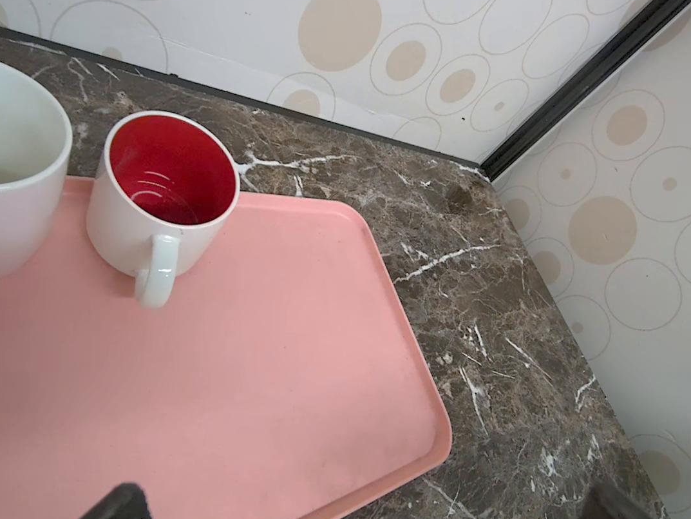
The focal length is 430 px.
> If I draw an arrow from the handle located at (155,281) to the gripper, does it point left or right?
right
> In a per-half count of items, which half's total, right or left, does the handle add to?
left
